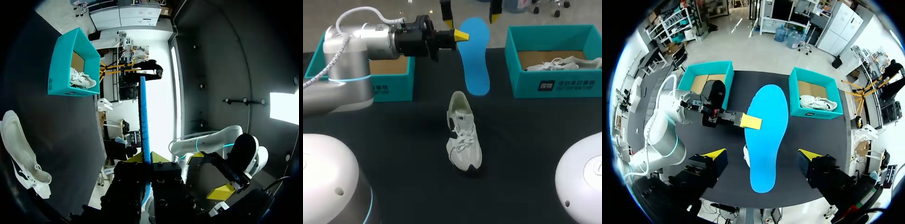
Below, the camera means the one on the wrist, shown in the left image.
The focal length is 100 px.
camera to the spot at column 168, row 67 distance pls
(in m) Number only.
3.17

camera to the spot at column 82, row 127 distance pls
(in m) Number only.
0.56

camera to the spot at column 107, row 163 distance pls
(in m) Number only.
2.79

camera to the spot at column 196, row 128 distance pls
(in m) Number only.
3.17

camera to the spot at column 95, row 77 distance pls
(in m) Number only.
0.59

